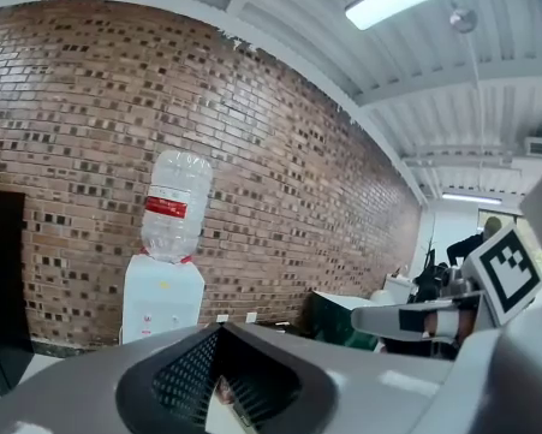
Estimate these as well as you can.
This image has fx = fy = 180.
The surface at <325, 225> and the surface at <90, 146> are 1786 mm apart.
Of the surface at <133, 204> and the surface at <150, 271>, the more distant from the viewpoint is the surface at <133, 204>.
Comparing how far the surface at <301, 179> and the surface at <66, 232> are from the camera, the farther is the surface at <301, 179>.
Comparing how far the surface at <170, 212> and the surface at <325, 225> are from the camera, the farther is the surface at <325, 225>.
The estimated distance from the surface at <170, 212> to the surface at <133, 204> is 411 mm.
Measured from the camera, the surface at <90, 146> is 618 mm away.
